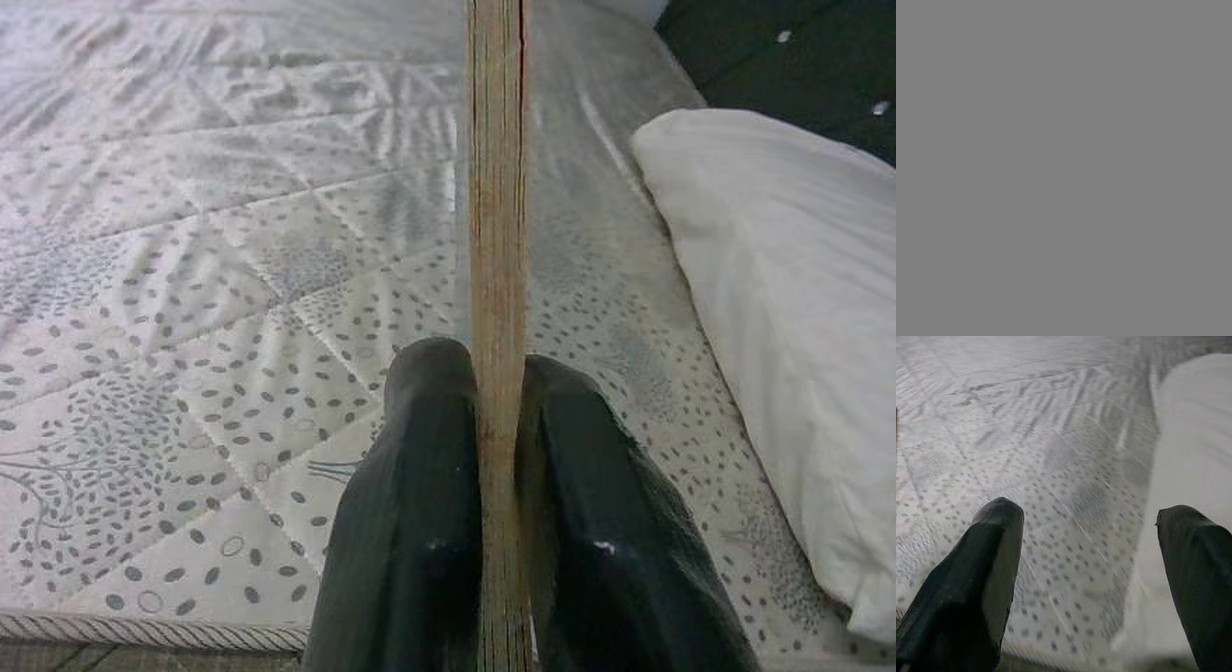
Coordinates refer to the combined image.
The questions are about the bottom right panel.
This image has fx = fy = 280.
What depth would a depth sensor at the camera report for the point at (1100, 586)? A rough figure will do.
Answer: About 363 mm from the camera.
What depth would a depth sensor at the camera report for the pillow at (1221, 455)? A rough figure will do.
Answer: About 323 mm from the camera.
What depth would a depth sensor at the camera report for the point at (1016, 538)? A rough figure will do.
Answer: About 90 mm from the camera.
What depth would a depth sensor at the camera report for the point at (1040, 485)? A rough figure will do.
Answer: About 483 mm from the camera.
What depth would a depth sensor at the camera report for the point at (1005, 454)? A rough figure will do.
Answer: About 541 mm from the camera.
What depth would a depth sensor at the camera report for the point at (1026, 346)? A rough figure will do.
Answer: About 940 mm from the camera.
